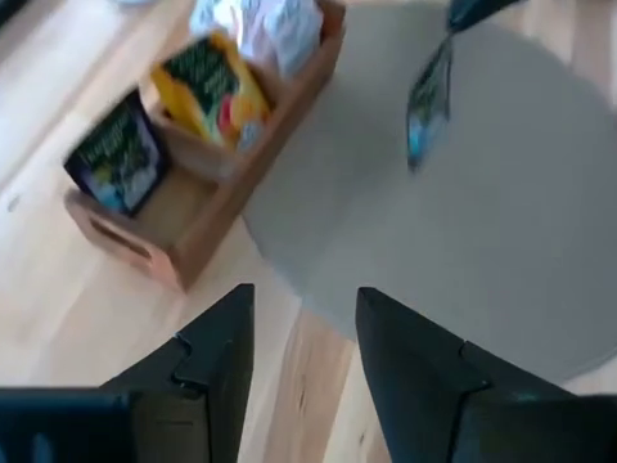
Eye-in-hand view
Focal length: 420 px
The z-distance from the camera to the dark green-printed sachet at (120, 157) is 9.5in.
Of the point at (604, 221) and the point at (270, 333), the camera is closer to the point at (270, 333).
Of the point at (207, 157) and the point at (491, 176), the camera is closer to the point at (207, 157).
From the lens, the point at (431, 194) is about 13.5in away.
